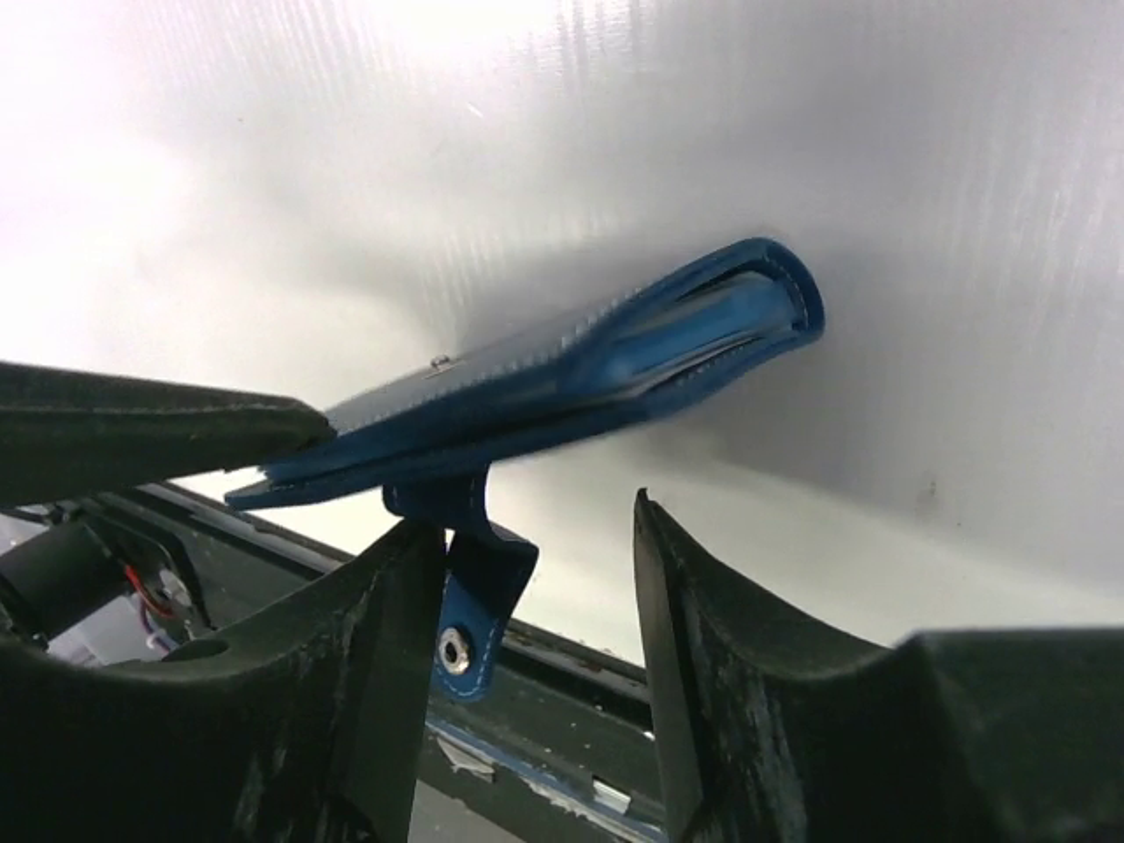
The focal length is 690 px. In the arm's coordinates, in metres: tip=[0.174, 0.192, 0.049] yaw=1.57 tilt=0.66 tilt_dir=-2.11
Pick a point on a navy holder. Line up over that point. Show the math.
Navy holder: at (626, 360)
Going straight down, the gripper lands at: (538, 516)
Error right in the image ~ 0.026 m
Error up in the image ~ 0.049 m
Image right, in the arm's axes = (cos(yaw), sin(yaw)) = (cos(1.57), sin(1.57)) = (0.001, 1.000)
Image up, in the arm's axes = (-sin(yaw), cos(yaw)) = (-1.000, 0.001)
Move = error right * image right + error up * image up = 0.026 * (0.001, 1.000) + 0.049 * (-1.000, 0.001) = (-0.049, 0.026) m
New position = tip + move = (0.174, 0.192) + (-0.049, 0.026) = (0.125, 0.218) m
Distance to move = sqrt((-0.049)**2 + 0.026**2) = 0.055 m
Lined up to begin with (within 0.02 m)? 0.055 >= 0.02, so no
